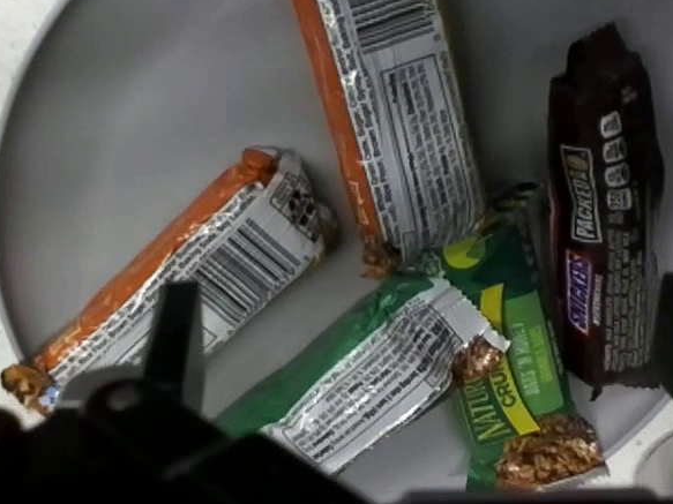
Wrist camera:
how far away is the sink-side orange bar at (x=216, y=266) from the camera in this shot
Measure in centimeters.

28.0 cm.

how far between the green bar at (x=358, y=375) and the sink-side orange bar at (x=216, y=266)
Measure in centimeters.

6.0 cm.

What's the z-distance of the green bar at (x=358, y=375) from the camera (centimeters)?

28.2 cm.

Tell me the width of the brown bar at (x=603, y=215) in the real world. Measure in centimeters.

3.2 cm.

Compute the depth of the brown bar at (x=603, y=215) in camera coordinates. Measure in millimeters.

272 mm.

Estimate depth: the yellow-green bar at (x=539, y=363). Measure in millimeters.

293 mm.

